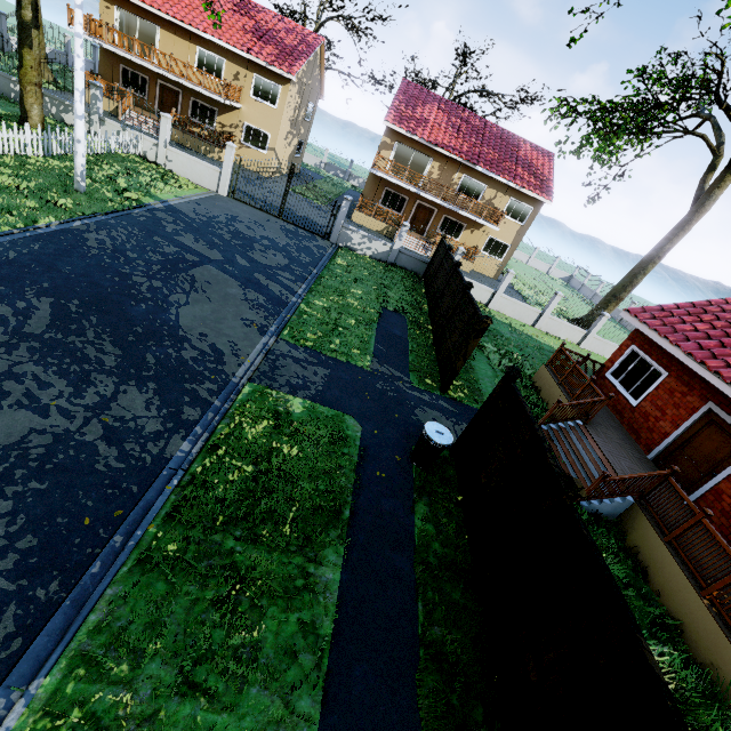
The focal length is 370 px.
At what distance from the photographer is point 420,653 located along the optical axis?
16.3ft

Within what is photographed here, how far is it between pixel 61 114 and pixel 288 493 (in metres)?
23.8

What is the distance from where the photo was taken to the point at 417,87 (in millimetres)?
28328

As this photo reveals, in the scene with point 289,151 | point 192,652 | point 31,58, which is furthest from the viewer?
point 289,151

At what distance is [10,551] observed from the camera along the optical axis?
425cm

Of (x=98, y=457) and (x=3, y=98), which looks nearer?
(x=98, y=457)

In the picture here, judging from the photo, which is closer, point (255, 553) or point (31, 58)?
point (255, 553)

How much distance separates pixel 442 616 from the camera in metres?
5.43

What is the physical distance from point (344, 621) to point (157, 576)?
8.16ft

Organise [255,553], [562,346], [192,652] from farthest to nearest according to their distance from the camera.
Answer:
[562,346]
[255,553]
[192,652]

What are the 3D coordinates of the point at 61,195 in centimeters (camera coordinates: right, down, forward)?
(-979, -545, 1175)

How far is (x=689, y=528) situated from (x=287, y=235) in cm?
1782

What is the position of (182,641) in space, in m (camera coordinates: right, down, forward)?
(-2.08, 3.14, 4.16)

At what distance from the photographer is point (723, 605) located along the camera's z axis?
22.2ft

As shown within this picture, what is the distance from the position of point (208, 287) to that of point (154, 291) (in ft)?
5.29

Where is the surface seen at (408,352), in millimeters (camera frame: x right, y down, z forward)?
(1453, -446, 12398)

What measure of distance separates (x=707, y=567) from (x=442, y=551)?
16.8ft

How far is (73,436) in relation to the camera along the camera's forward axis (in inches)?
222

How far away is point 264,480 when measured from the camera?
6266 mm

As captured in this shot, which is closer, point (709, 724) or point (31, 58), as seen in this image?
point (709, 724)

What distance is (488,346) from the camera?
15.6m

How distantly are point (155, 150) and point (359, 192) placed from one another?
26.8 metres

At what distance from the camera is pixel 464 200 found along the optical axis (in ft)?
83.1
